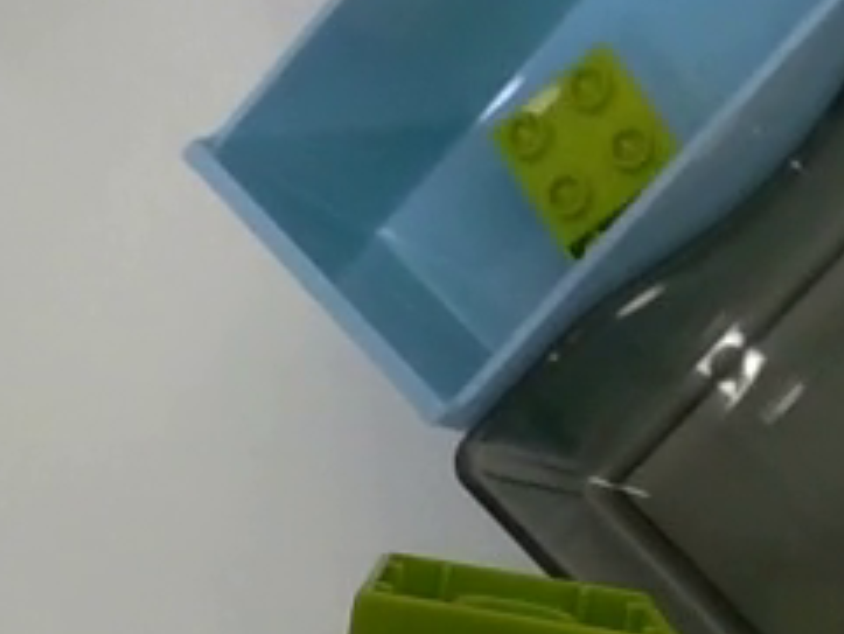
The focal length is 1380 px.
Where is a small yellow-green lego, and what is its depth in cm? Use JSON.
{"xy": [583, 145], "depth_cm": 28.7}
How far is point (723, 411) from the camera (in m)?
0.30
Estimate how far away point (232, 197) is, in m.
0.25
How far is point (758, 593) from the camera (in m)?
0.29
